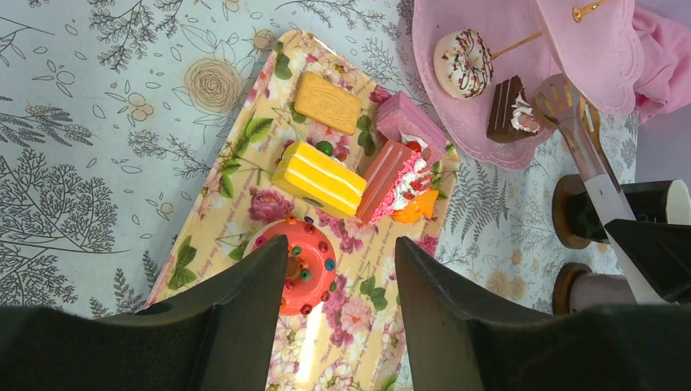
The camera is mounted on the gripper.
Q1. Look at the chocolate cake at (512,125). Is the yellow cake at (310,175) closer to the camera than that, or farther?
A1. closer

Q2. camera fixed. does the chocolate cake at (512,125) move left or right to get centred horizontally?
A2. left

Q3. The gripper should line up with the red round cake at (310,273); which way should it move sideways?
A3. left

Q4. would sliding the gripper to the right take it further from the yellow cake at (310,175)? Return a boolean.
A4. True

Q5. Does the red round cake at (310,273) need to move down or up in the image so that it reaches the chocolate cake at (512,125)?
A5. up

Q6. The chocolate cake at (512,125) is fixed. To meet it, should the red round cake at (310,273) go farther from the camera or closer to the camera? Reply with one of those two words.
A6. farther

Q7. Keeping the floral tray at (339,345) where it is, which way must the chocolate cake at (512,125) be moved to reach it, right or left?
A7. left

